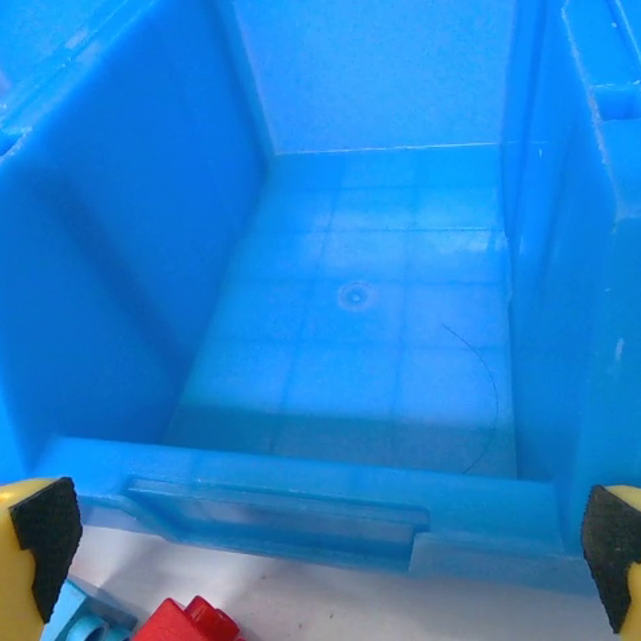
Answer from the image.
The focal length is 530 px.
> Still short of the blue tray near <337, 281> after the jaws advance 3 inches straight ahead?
yes
